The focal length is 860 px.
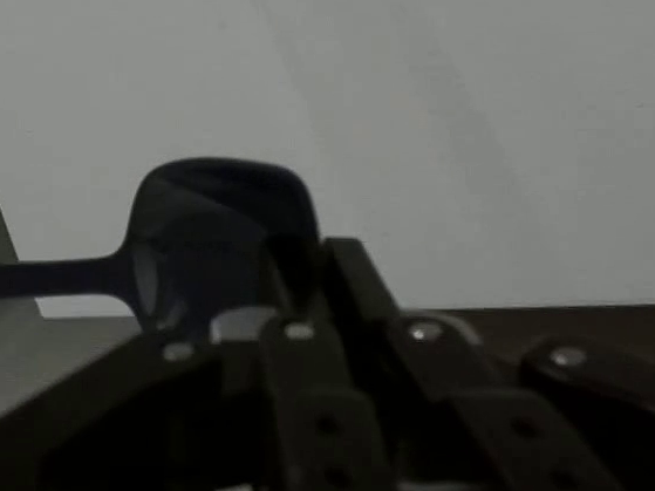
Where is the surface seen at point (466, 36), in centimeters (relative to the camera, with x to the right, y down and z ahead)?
(7.8, -12.0, 50.9)

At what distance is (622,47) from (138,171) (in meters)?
0.316

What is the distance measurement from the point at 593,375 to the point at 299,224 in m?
0.089

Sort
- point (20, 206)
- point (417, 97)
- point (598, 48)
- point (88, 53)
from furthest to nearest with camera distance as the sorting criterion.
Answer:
point (20, 206), point (88, 53), point (417, 97), point (598, 48)

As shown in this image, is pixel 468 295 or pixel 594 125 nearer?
pixel 594 125

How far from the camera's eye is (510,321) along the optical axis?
2.017 ft

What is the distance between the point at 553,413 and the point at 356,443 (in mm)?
26

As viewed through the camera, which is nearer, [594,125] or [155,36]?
[594,125]

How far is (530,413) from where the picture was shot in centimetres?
10.8

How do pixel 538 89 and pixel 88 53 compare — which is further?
pixel 88 53

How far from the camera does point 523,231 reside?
1.829ft

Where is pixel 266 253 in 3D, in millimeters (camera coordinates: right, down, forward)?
(-12, 2, 165)

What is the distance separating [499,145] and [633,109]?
72mm

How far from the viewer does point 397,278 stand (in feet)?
1.952

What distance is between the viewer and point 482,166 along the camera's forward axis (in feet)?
1.787

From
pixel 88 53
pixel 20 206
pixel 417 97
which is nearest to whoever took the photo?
pixel 417 97

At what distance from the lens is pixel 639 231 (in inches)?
21.28

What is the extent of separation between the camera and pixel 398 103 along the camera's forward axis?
0.537m

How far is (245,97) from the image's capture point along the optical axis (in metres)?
0.560

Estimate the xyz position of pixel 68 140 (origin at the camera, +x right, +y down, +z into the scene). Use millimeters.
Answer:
(-190, -78, 611)

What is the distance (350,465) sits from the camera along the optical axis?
9.4cm

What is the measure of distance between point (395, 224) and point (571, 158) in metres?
0.112

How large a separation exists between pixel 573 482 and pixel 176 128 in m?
0.514
